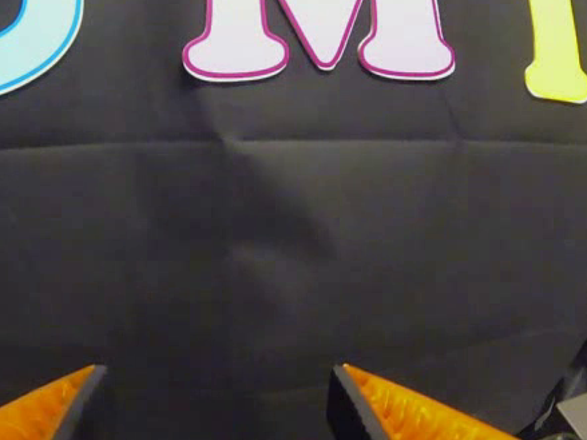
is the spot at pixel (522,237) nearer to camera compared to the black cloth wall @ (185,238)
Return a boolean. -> false
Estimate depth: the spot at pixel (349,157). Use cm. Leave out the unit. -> 51.2
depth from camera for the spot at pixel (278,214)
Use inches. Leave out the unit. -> 20.1
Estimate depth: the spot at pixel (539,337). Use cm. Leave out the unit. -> 71.2
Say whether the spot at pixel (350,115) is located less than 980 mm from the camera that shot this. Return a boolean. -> true
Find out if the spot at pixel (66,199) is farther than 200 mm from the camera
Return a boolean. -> true
